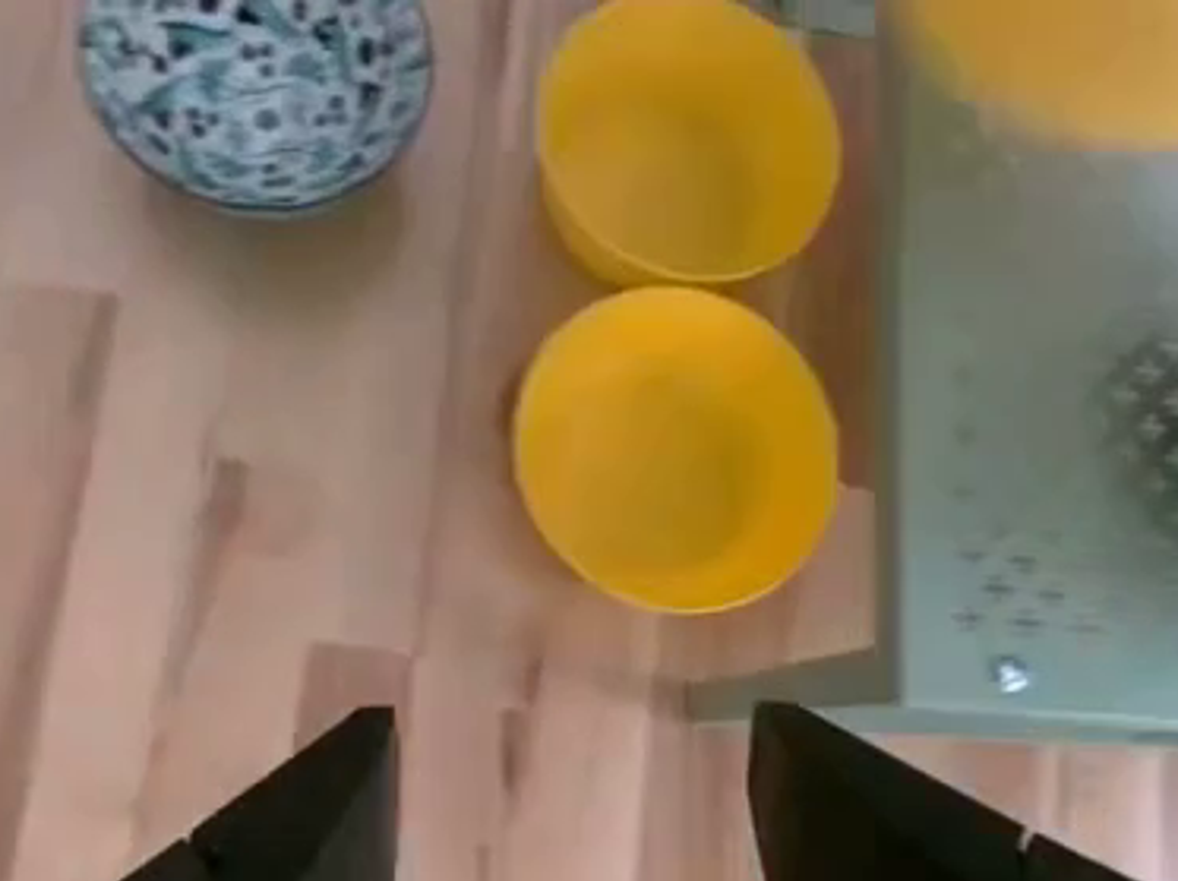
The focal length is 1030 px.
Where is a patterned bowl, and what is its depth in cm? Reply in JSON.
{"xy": [257, 93], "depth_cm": 40.0}
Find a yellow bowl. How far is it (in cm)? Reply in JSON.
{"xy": [671, 415], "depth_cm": 41.0}
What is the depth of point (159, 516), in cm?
37.9
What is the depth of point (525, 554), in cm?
39.7
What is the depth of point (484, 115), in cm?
42.6
